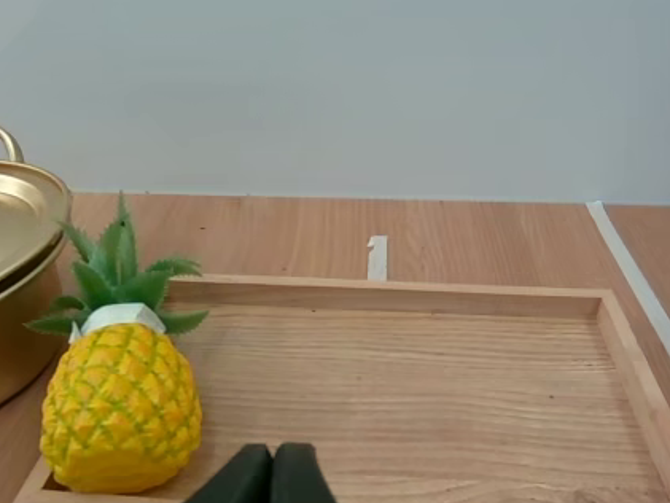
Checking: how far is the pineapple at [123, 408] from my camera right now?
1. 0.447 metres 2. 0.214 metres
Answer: 2
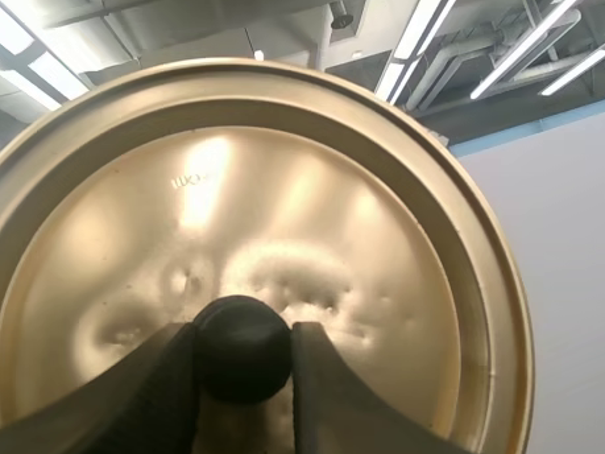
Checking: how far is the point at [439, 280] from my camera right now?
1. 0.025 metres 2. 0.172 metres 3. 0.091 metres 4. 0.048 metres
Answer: 2
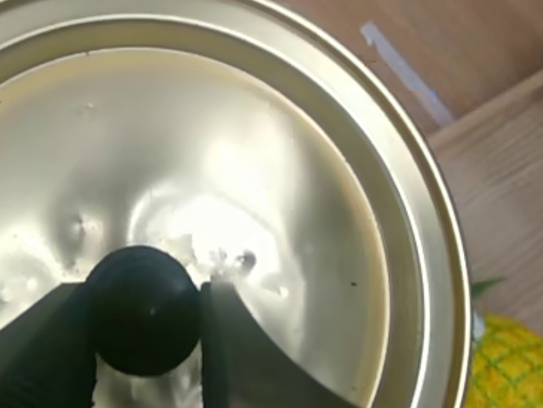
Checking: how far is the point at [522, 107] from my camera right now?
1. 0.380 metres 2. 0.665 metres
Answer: 1
